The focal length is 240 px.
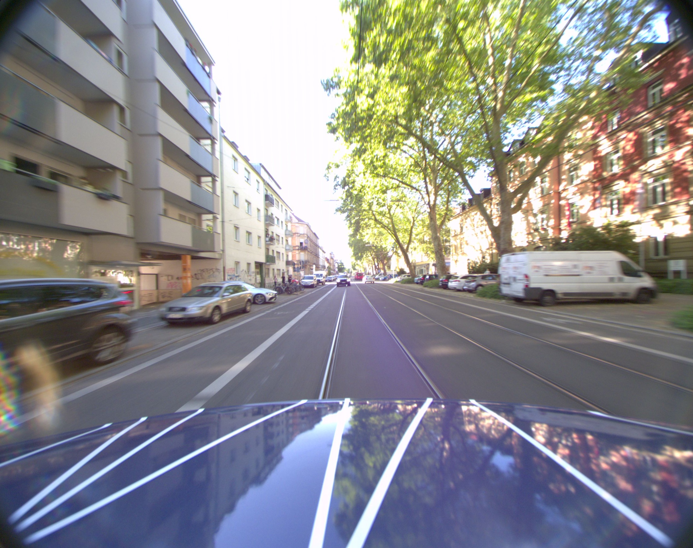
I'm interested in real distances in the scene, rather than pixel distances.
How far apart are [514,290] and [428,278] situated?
18.4 meters

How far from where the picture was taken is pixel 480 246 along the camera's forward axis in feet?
129

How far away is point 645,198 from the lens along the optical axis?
17.0 metres

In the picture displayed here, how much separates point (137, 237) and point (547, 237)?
3367cm

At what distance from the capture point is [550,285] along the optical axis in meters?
10.5

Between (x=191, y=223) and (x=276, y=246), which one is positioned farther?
(x=276, y=246)

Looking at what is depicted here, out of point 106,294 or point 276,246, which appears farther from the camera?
point 276,246

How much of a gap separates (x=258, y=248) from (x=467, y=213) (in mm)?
35545

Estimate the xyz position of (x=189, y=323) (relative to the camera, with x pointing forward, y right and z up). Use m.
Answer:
(7.97, -5.18, -1.54)

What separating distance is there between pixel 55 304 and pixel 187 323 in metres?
3.93

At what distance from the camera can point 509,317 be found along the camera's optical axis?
8.88 m

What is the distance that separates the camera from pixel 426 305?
40.1ft

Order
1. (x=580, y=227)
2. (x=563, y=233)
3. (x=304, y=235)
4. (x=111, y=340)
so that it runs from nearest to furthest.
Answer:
(x=111, y=340) < (x=580, y=227) < (x=563, y=233) < (x=304, y=235)

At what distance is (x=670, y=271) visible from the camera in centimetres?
1497

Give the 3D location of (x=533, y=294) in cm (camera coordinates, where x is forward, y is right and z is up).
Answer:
(1052, 801, -76)

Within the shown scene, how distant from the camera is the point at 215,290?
965cm

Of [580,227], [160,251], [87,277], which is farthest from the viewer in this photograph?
[580,227]

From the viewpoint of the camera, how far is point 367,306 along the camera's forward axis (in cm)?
1254

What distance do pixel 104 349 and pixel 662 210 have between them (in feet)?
93.4

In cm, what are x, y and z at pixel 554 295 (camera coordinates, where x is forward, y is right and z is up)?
(1077, 914, -81)

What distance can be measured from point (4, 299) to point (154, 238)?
34.6 feet

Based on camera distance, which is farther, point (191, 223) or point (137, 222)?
point (191, 223)

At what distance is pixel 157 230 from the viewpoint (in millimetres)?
12533
